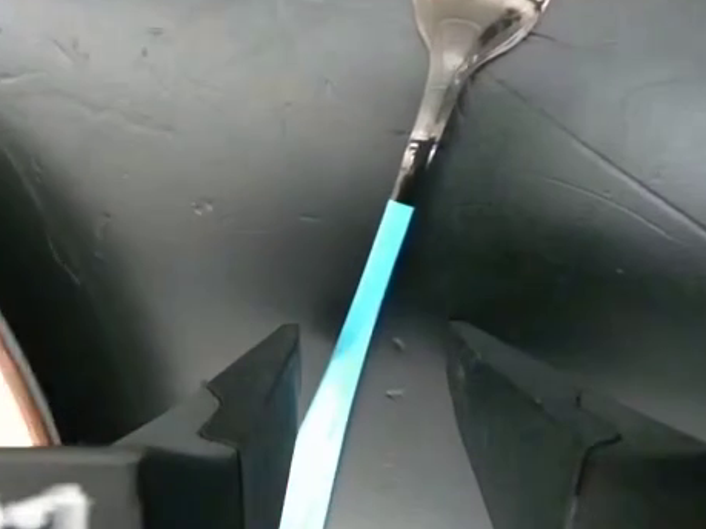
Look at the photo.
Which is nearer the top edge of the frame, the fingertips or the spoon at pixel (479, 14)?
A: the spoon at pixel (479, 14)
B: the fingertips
A

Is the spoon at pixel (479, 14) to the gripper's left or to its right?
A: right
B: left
A

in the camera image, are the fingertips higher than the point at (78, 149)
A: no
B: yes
A

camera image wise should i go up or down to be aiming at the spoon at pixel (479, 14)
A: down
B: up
B

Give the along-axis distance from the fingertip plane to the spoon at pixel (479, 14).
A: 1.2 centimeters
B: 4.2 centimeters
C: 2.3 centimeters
A

